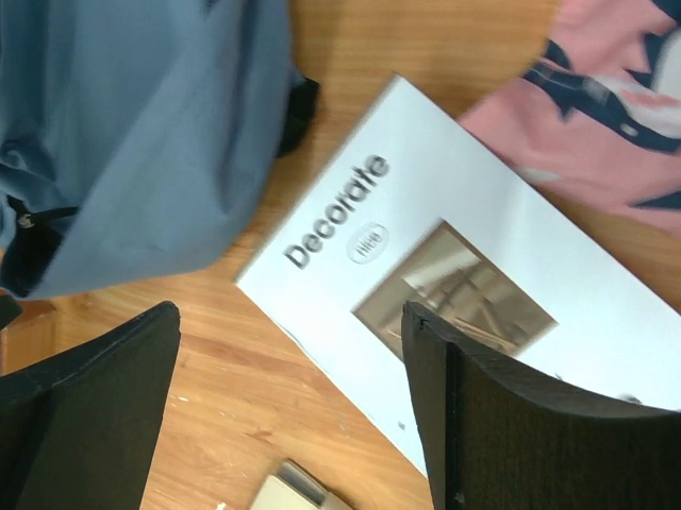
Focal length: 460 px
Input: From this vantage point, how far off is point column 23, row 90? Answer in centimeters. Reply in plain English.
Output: From the lens, point column 23, row 90 is about 30 centimeters away.
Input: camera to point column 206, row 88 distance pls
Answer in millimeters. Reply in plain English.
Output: Relative to the camera, point column 206, row 88 sits at a depth of 217 millimeters.
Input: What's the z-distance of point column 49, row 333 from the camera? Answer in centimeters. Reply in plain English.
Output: Seen from the camera, point column 49, row 333 lies at a depth of 40 centimeters.
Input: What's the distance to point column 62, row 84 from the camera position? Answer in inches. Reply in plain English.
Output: Measured from the camera, point column 62, row 84 is 13 inches away.
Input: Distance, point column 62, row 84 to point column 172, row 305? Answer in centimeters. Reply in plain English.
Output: The distance separating point column 62, row 84 and point column 172, row 305 is roughly 27 centimeters.
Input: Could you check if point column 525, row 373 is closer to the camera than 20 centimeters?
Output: yes
